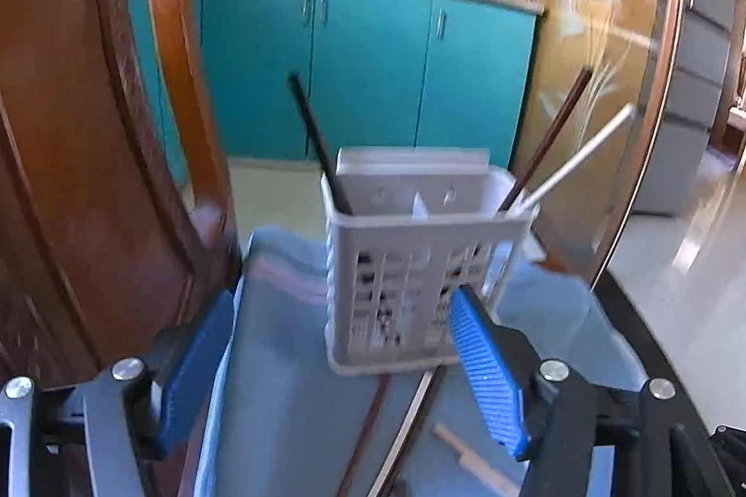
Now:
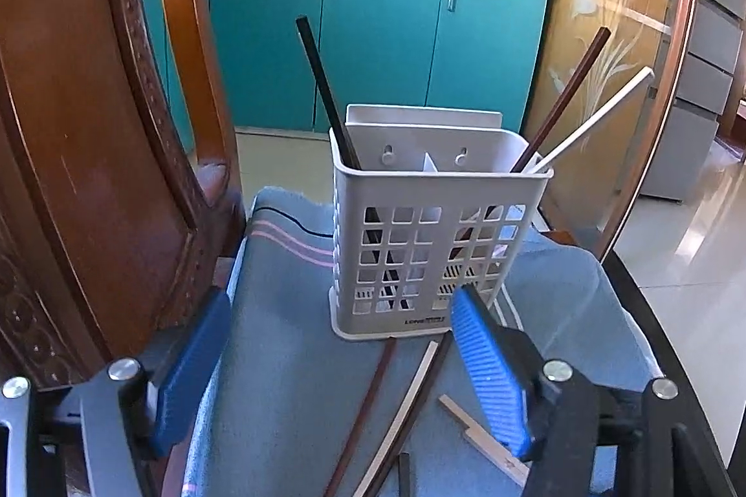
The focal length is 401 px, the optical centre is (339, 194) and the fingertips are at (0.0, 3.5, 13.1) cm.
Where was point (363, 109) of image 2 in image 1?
[355, 152]
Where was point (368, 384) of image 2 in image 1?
[365, 416]
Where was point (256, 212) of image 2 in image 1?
[252, 252]
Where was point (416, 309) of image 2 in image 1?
[410, 344]
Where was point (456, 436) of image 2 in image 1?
[451, 462]
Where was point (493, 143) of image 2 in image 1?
[480, 183]
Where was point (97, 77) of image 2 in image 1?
[92, 119]
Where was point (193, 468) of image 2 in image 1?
out of view
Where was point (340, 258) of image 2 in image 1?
[334, 299]
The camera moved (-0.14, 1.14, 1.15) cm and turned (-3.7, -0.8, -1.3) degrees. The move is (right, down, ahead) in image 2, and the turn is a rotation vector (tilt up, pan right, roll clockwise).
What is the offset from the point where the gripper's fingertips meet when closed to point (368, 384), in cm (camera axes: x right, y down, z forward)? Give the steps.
Match in image 1: (365, 416)
Lens distortion: too large to triangulate
Depth ≈ 26.4 cm
Right of the camera ≈ 2.1 cm
Down from the camera ≈ 13.6 cm
From the fingertips = (right, down, depth) - fingertips = (2.1, 13.6, 26.4) - (0.0, 3.5, 13.1) = (2.1, 10.1, 13.3) cm
Between the fingers? no
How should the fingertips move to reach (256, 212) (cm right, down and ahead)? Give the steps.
Match in image 1: (252, 252)
Lens distortion: too large to triangulate
Depth ≈ 38.3 cm
Right of the camera ≈ -8.1 cm
Down from the camera ≈ 1.7 cm
From the fingertips = (right, down, depth) - fingertips = (-8.1, 1.7, 38.3) - (0.0, 3.5, 13.1) = (-8.1, -1.8, 25.2) cm
Between the fingers? no
